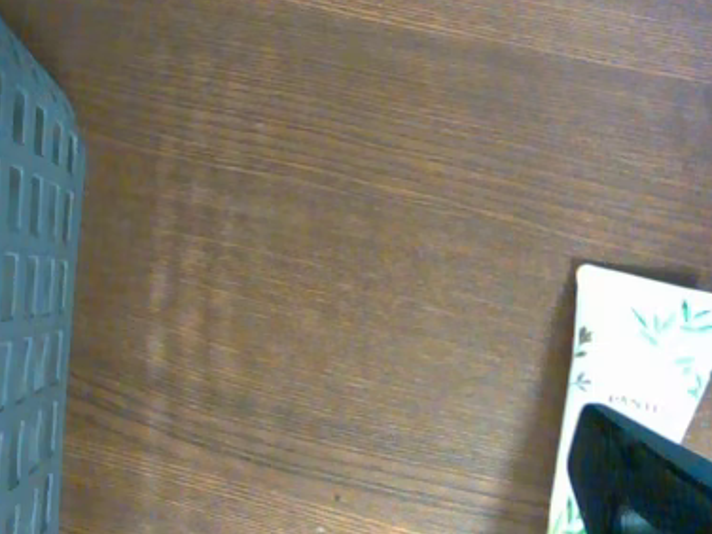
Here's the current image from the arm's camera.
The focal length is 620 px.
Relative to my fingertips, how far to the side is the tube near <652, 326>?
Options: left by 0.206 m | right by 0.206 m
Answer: right by 0.206 m
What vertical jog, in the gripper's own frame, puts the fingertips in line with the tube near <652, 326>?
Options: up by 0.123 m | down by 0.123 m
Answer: down by 0.123 m
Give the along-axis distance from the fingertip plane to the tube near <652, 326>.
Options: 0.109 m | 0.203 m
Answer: 0.203 m
